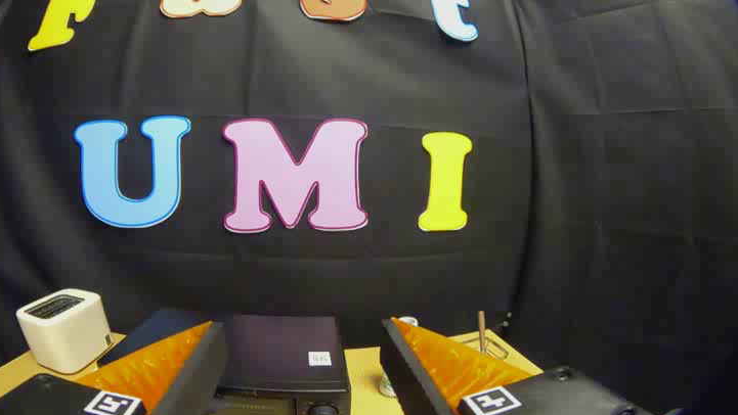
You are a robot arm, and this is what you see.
<question>Depth to the cream-white rounded pop-up toaster at column 62, row 330, please. [cm]</question>
<answer>39.6 cm</answer>
<question>Depth to the spot at pixel column 176, row 171, please. [cm]</question>
<answer>73.1 cm</answer>
<question>Depth to the thin brown upright stick at column 483, row 333, please. [cm]</question>
<answer>65.6 cm</answer>
